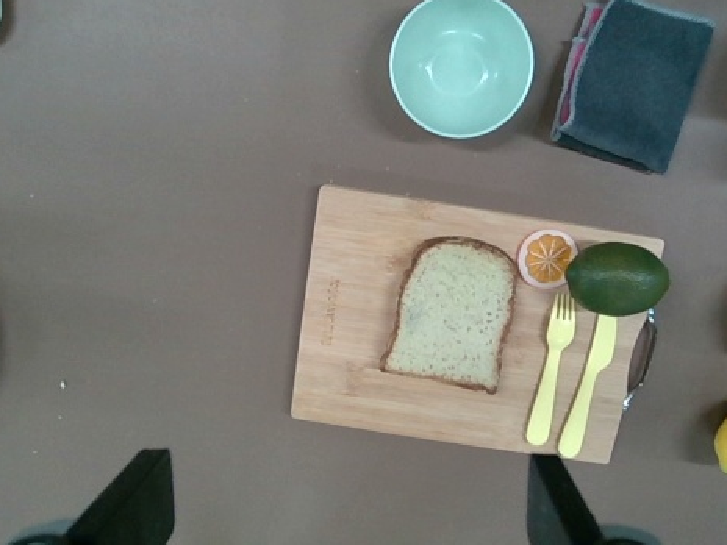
**What's the z-distance of the orange slice near x=546, y=258 from the camera (centimeters)? Round it. Number only.**
56

**distance from camera to the wooden cutting board near x=349, y=316 (centimeters)? Round it. Number only.**
59

**Tell me how far into the scene the yellow fork near x=554, y=367 sits, measured from the camera. (Unit: centimeters) Round it. Number only.**
58

**Is the avocado near x=619, y=278 farther from the camera than the surface at x=321, y=477?**
no

**Let me check the distance from the wooden cutting board near x=349, y=316 to the orange slice near x=546, y=258. (Unit: centimeters) Round it. Number only.**
19

**depth check: the surface at x=357, y=494 vs the surface at x=357, y=72, which is farther**
surface at x=357, y=494

